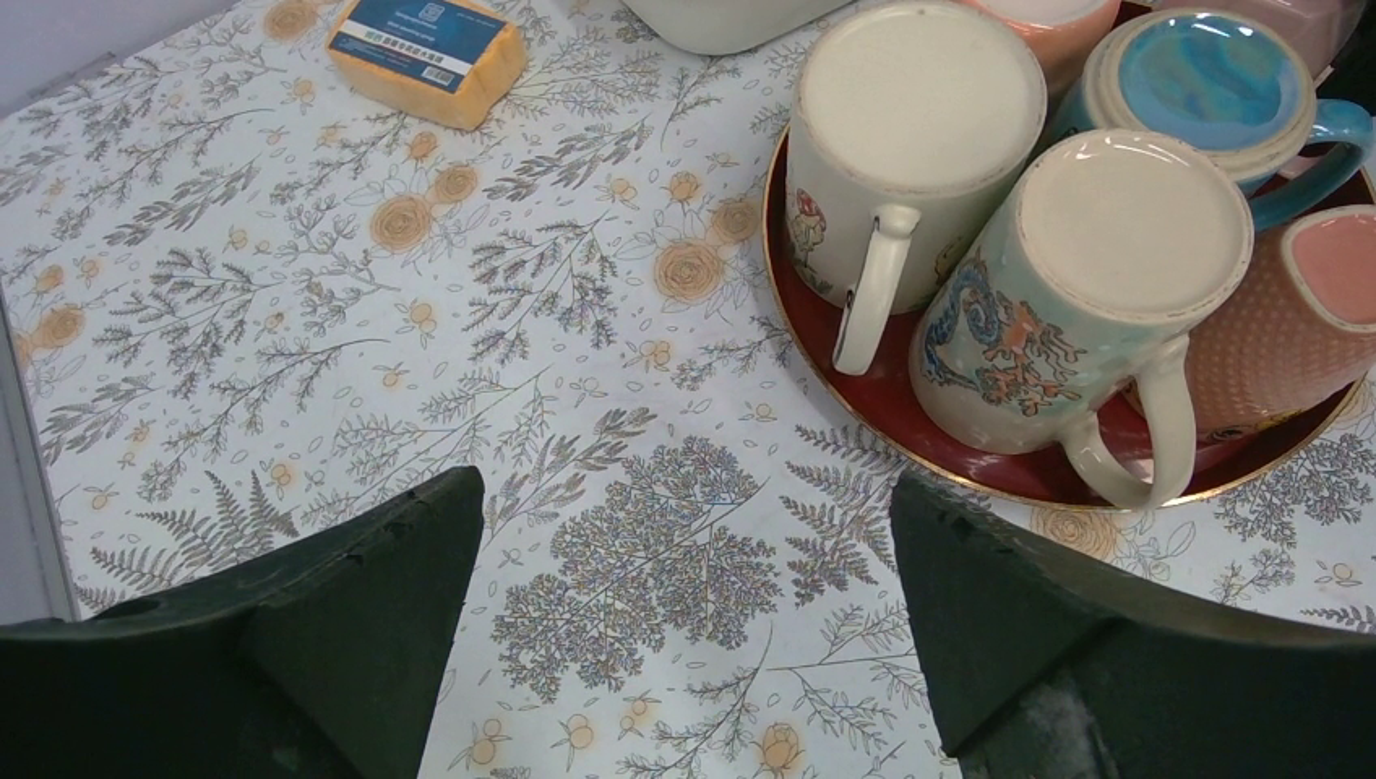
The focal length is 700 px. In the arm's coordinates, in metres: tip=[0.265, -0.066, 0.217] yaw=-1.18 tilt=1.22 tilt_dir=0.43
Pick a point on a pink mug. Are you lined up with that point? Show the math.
Pink mug: at (1282, 348)
Where the gripper would land, going straight down: (731, 577)
Gap right in the picture ≈ 0.215 m
Gap up in the picture ≈ 0.074 m
Picture right, in the arm's axes = (cos(yaw), sin(yaw)) = (cos(-1.18), sin(-1.18)) = (0.381, -0.925)
Picture up, in the arm's axes = (-sin(yaw), cos(yaw)) = (0.925, 0.381)
Move = gap right × picture right + gap up × picture up = 0.215 × (0.381, -0.925) + 0.074 × (0.925, 0.381) = (0.150, -0.171) m
Target = tip + move = (0.265, -0.066) + (0.150, -0.171) = (0.415, -0.237) m
Distance to move = √(0.150² + (-0.171)²) = 0.227 m
Lined up (within 0.02 m)? 0.227 ≥ 0.02, so no
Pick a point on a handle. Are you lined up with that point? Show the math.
Handle: at (867, 309)
Where the gripper would land, going straight down: (731, 577)
Gap right in the picture ≈ 0.062 m
Gap up in the picture ≈ 0.098 m
Picture right, in the arm's axes = (cos(yaw), sin(yaw)) = (cos(-1.18), sin(-1.18)) = (0.381, -0.925)
Picture up, in the arm's axes = (-sin(yaw), cos(yaw)) = (0.925, 0.381)
Move = gap right × picture right + gap up × picture up = 0.062 × (0.381, -0.925) + 0.098 × (0.925, 0.381) = (0.114, -0.020) m
Target = tip + move = (0.265, -0.066) + (0.114, -0.020) = (0.379, -0.086) m
Distance to move = √(0.114² + (-0.020)²) = 0.116 m
Lined up (within 0.02 m)? 0.116 ≥ 0.02, so no
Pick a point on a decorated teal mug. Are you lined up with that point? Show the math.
Decorated teal mug: at (1196, 77)
Where the gripper would land, going straight down: (731, 577)
Gap right in the picture ≈ 0.192 m
Gap up in the picture ≈ 0.177 m
Picture right, in the arm's axes = (cos(yaw), sin(yaw)) = (cos(-1.18), sin(-1.18)) = (0.381, -0.925)
Picture up, in the arm's axes = (-sin(yaw), cos(yaw)) = (0.925, 0.381)
Move = gap right × picture right + gap up × picture up = 0.192 × (0.381, -0.925) + 0.177 × (0.925, 0.381) = (0.237, -0.110) m
Target = tip + move = (0.265, -0.066) + (0.237, -0.110) = (0.502, -0.176) m
Distance to move = √(0.237² + (-0.110)²) = 0.261 m
Lined up (within 0.02 m)? 0.261 ≥ 0.02, so no
